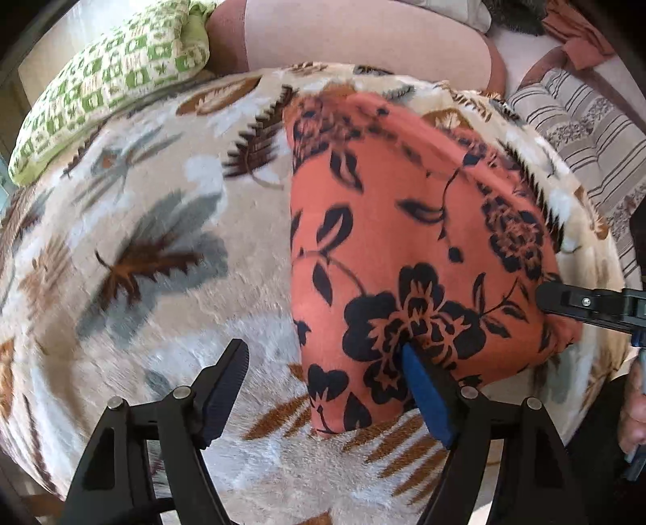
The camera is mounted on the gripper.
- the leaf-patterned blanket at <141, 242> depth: 17.4 centimeters.
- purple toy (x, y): Not found.
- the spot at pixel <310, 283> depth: 11.5 centimeters.
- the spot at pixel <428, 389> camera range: 7.7 centimeters.
